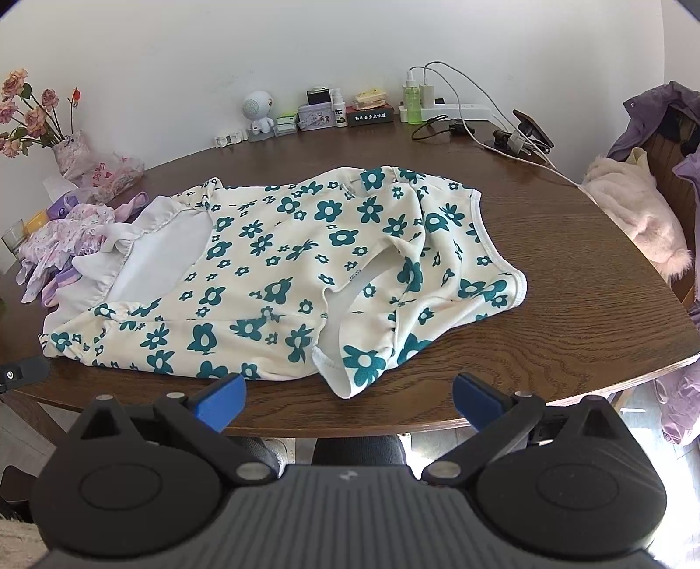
[request] How far would I have to move to get from point (185,484) to point (619,274) in a straight line? In millimeters, please. Just the number.
[reply] 355
[request] What's the depth to point (439,128)? In millimeters, please. Just the number.
[reply] 600
[request] Less than 80 mm between the lens and point (370,414)? Answer yes or no.
[reply] No.
[request] Any idea how far point (536,292) is from point (439,128)? In millimeters, please. Just the number.
[reply] 502
[request] Figure out whether point (407,402) or point (536,292) is nearer the camera.
[reply] point (407,402)
[request] Tell me if point (619,274) is farther away than point (185,484). Answer yes or no.
[reply] Yes.
[request] how far between point (196,448) and point (370,414)
In millimeters, please. Just the number.
[reply] 142
